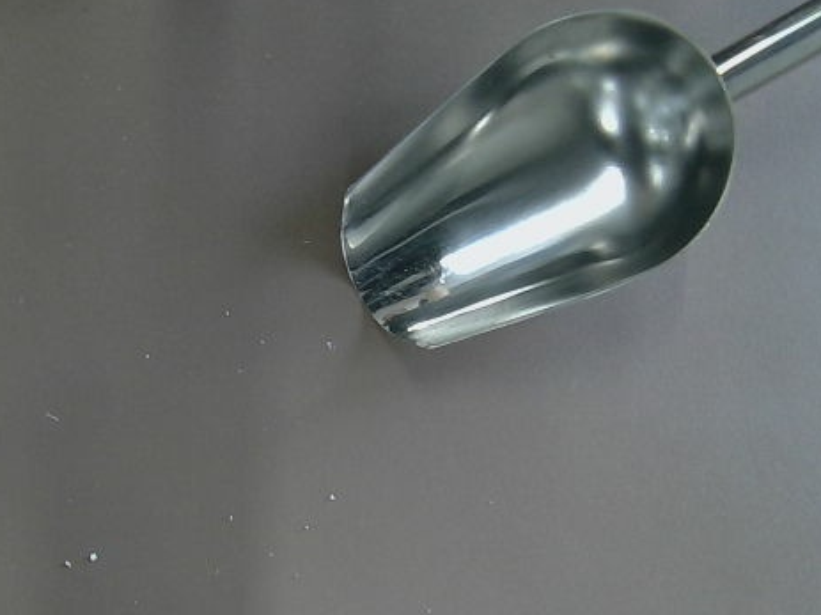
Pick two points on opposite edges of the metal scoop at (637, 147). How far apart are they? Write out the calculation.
Actual size: about 9.4 cm
Edge pixels: (537, 29), (703, 225)
Size in pixels = sqrt((703 - 537)^2 + (225 - 29)^2) = 257 px
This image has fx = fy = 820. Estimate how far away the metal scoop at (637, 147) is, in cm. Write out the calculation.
Distance from the camera = focal length * actual size / size in pixels = 820 * 9.4 / 257 = 30.0 cm
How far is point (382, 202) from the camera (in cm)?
32.0
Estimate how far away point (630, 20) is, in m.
0.29
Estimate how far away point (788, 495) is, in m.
0.34
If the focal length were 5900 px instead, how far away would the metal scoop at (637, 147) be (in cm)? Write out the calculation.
Distance from the camera = focal length * actual size / size in pixels = 5900 * 9.4 / 257 = 215.8 cm
